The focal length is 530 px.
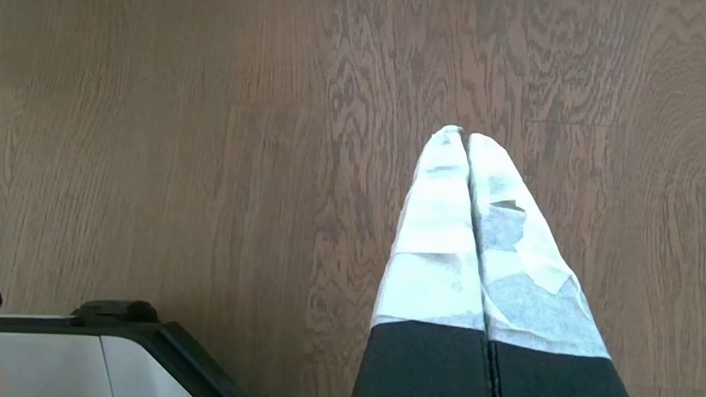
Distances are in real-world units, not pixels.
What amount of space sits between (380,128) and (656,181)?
1.228 ft

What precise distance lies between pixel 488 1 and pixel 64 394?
64.7 cm

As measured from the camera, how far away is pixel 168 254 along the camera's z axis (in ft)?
2.34

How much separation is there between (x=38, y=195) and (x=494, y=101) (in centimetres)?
61.4

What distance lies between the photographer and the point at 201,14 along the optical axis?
746mm

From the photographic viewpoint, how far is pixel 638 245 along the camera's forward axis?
65.3 centimetres

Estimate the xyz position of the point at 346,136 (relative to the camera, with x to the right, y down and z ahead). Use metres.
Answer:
(-0.006, -0.083, 0.706)

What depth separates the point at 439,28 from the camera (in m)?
0.71

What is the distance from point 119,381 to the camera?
43.9 centimetres

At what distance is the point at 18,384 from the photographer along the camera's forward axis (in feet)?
1.45

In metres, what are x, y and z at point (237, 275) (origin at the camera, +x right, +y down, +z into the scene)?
(-0.144, 0.098, 0.701)

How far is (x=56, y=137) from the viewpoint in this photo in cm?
74.6

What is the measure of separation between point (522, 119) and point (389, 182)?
7.79 inches

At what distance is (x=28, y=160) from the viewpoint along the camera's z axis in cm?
74.6

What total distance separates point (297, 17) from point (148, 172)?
0.944ft

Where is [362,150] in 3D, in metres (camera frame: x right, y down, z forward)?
(0.014, -0.065, 0.702)

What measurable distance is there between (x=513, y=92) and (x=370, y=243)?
27.8 centimetres

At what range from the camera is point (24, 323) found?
46.1 centimetres
